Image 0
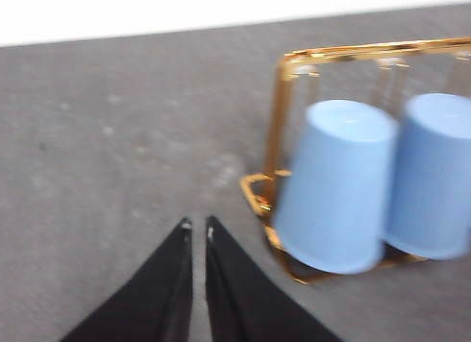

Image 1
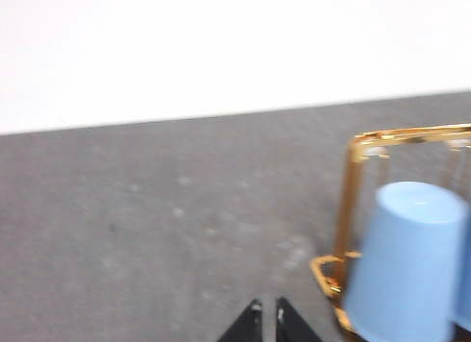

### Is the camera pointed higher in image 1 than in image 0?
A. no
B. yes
B

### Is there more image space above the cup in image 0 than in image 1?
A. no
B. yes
A

